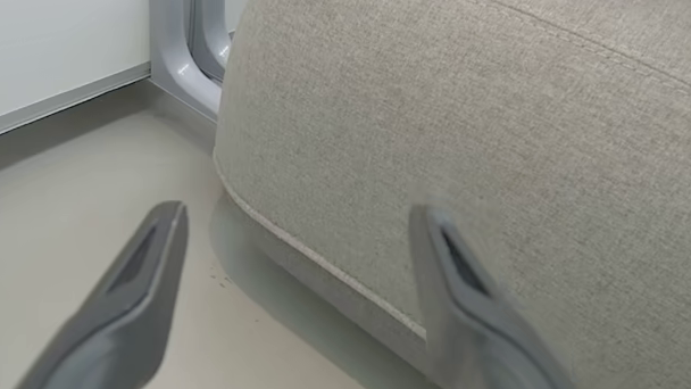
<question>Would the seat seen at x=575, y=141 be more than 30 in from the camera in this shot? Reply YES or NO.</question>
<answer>NO</answer>
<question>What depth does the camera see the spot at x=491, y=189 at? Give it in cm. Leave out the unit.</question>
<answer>32.8</answer>
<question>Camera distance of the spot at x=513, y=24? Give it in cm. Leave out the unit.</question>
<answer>31.7</answer>
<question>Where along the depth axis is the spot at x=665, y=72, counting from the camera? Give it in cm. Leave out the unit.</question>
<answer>29.2</answer>
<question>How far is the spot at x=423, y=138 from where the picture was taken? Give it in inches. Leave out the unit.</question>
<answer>13.4</answer>
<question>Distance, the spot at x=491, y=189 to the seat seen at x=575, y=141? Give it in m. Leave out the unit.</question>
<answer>0.050</answer>
